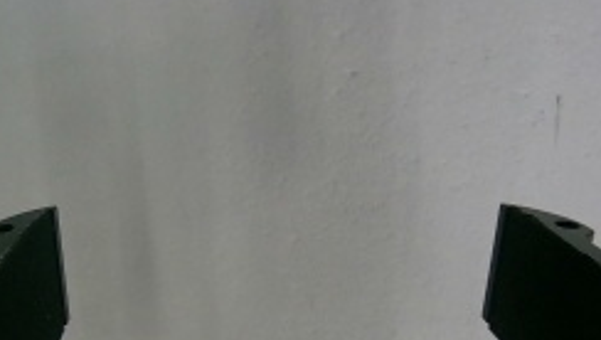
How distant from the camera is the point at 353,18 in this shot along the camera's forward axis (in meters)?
0.163

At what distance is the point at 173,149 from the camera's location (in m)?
0.151

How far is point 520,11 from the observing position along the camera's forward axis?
17.9 centimetres

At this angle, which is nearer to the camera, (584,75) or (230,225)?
(230,225)

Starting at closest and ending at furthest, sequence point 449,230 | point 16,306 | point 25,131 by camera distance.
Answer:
point 16,306 < point 25,131 < point 449,230

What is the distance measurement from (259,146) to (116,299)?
6.3 cm

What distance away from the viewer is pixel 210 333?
0.535 feet

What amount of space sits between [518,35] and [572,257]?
0.113m

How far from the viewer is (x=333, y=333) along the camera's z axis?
0.176m

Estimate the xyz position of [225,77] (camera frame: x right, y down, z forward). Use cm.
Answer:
(-2.2, -2.6, 15.3)

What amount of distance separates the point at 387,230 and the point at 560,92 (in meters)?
0.072

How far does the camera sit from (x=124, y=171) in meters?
0.148

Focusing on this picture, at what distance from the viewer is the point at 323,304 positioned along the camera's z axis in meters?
0.174

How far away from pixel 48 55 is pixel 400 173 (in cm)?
11.0

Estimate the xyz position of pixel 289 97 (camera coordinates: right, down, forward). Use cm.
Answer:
(-0.4, -2.1, 16.0)

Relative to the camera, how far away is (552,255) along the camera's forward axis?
0.294 feet

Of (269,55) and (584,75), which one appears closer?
(269,55)

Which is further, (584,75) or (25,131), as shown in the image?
(584,75)

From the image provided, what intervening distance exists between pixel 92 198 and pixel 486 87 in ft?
0.412

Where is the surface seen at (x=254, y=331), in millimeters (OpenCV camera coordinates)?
(-15, 51, 168)

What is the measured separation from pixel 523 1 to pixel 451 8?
24mm

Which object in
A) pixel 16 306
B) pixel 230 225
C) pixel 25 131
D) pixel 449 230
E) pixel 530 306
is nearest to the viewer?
pixel 16 306

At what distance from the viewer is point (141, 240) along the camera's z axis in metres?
0.152
